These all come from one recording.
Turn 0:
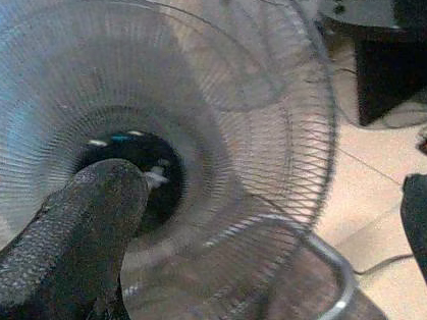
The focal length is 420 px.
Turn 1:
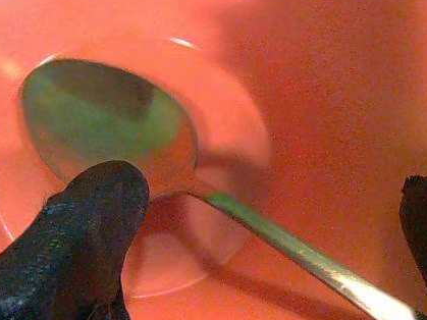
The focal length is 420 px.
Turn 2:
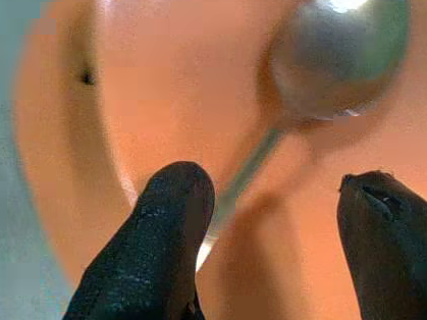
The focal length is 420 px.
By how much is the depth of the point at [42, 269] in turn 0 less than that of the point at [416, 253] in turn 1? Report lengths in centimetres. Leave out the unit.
2.9
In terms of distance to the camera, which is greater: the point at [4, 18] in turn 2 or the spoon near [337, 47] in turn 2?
point at [4, 18] in turn 2
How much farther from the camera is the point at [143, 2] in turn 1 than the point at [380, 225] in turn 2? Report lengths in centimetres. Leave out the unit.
8.1
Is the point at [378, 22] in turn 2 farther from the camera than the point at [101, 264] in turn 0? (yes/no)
Yes.
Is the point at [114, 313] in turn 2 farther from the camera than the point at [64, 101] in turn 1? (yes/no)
No.
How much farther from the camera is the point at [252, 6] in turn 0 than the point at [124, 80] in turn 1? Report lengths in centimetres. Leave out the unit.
16.8
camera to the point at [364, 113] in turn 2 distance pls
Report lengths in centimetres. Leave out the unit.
14.6
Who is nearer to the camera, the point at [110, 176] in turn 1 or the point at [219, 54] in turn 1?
point at [110, 176] in turn 1
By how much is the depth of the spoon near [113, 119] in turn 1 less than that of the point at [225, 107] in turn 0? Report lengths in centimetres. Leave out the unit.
20.3
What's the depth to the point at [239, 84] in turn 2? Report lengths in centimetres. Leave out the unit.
15.2
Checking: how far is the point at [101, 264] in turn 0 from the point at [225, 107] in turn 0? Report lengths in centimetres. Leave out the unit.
27.7
